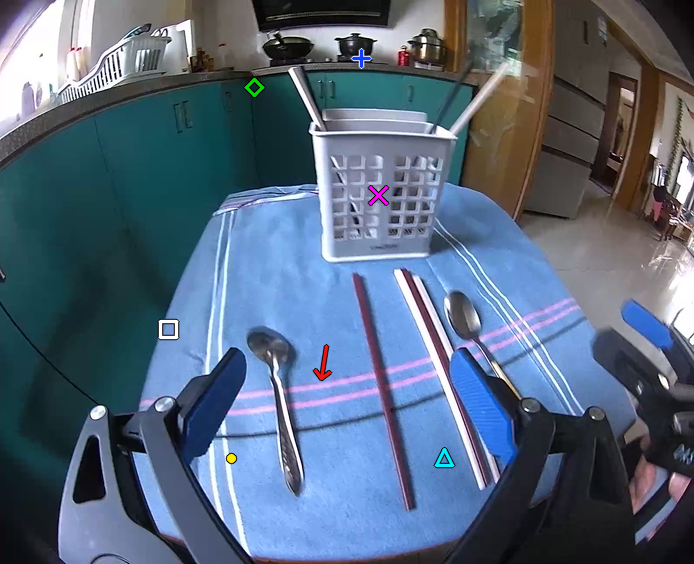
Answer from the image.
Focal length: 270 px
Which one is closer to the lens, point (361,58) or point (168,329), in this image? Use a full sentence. Of point (361,58) and point (168,329), the lower depth value goes to point (168,329).
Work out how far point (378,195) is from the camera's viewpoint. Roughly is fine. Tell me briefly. The depth of point (378,195) is 27cm.
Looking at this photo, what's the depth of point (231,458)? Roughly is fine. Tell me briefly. Point (231,458) sits 15cm from the camera.
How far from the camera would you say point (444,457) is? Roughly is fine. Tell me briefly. Point (444,457) has a depth from the camera of 16cm.
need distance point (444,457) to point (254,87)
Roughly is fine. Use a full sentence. The direct distance between point (444,457) and point (254,87) works out to 163cm.
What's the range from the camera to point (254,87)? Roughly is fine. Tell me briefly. The image puts point (254,87) at a depth of 113cm.
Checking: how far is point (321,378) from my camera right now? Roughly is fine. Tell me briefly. The image puts point (321,378) at a depth of 21cm.
